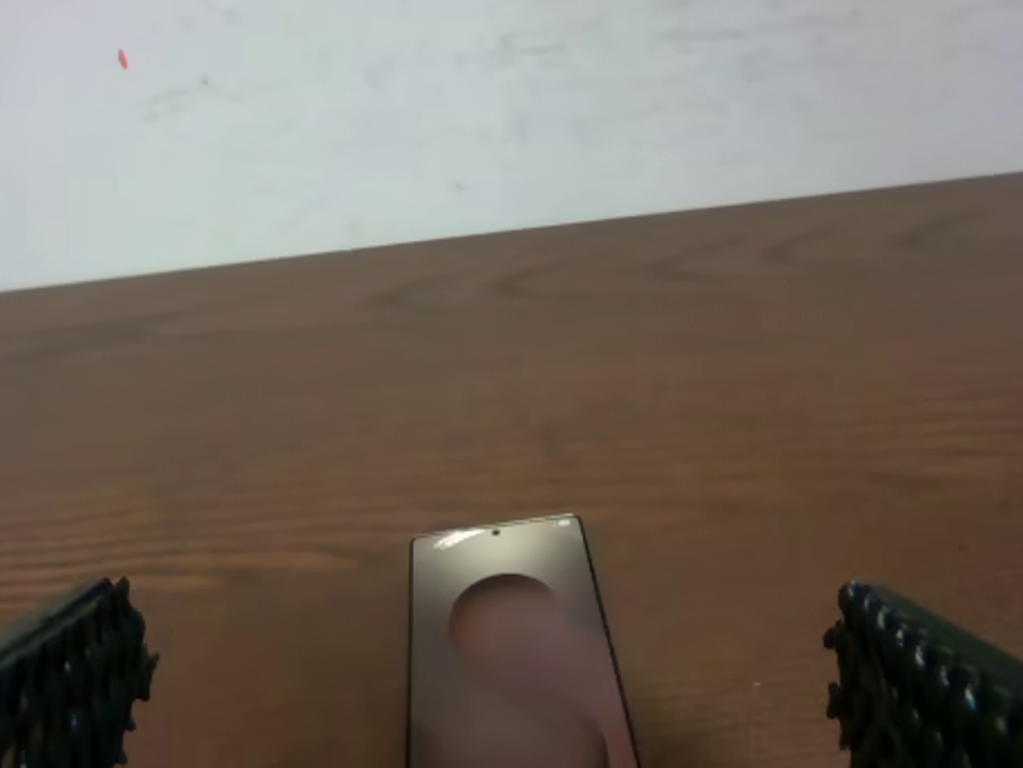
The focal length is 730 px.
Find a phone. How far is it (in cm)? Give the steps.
Location: (517, 686)
Edge pixels: (409, 641), (610, 641)
Size in the image = 610 - 409 = 201 px
Real size: about 7.8 cm
Depth = focal length * real size / size in the image = 730 * 7.8 / 201 = 28.3 cm
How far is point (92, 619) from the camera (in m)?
0.087
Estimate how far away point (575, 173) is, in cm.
59.8
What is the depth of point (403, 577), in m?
0.313
